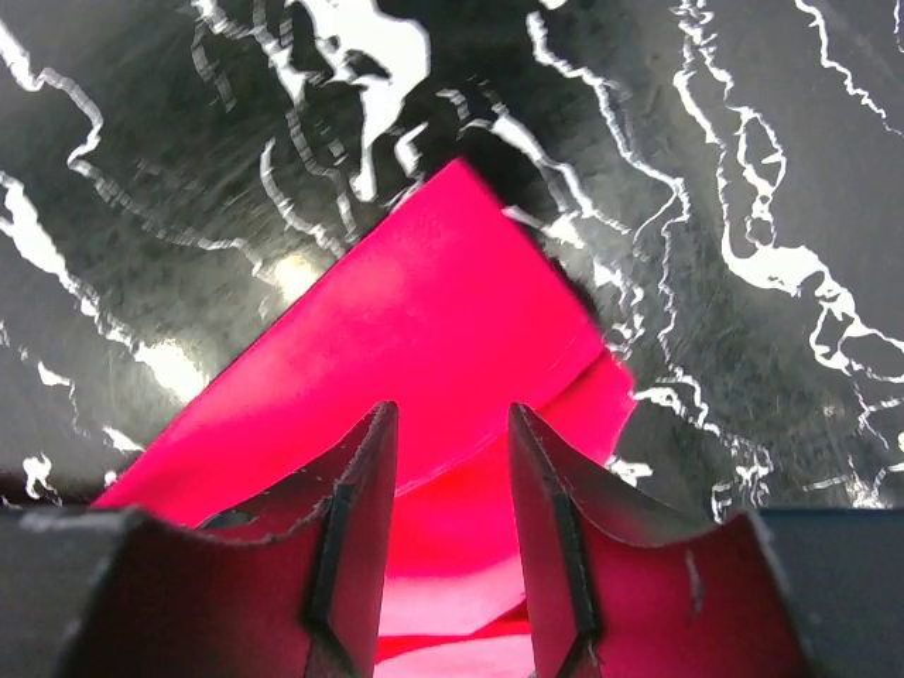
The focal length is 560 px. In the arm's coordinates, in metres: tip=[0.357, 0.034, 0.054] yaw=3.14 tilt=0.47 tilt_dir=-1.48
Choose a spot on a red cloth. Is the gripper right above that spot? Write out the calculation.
Red cloth: pixel (444, 318)
Where the gripper would land: (457, 359)
Offset right in the image ≈ -0.005 m
Offset up in the image ≈ 0.015 m
Image right, in the arm's axes = (cos(yaw), sin(yaw)) = (cos(3.14), sin(3.14)) = (-1.000, 0.002)
Image up, in the arm's axes = (-sin(yaw), cos(yaw)) = (-0.002, -1.000)
Move = offset right · image right + offset up · image up = -0.005 · (-1.000, 0.002) + 0.015 · (-0.002, -1.000) = (0.005, -0.015) m
Target = tip + move = (0.357, 0.034) + (0.005, -0.015) = (0.362, 0.019) m
Length of the move = √(0.005² + (-0.015)²) = 0.016 m
Lined up (within 0.02 m)? 0.016 < 0.02, so yes
